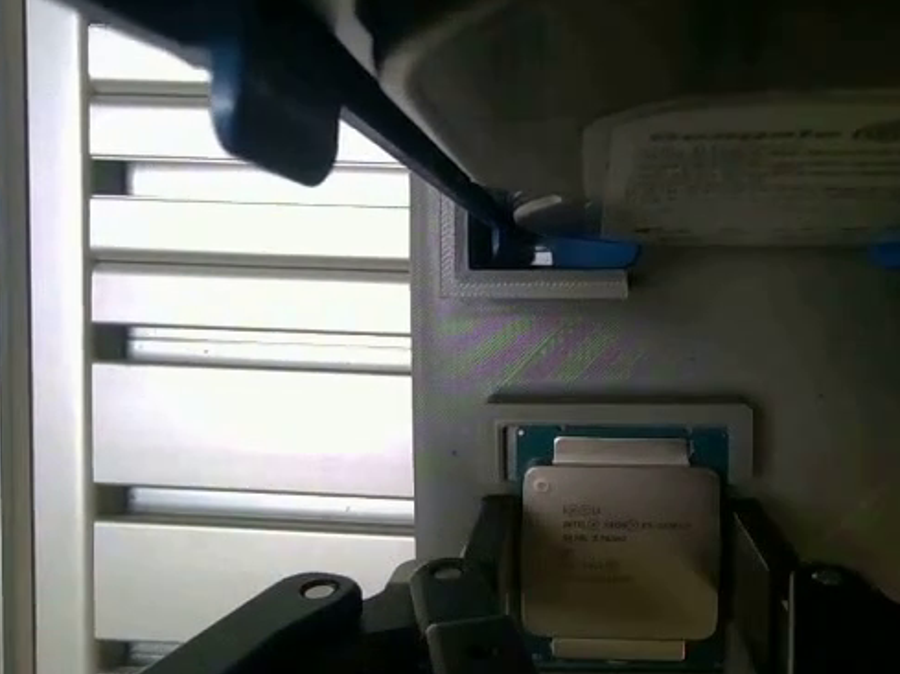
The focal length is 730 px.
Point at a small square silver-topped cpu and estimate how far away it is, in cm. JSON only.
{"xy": [621, 540], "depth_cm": 15.0}
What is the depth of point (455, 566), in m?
0.11
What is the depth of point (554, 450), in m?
0.15
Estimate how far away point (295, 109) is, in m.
0.04
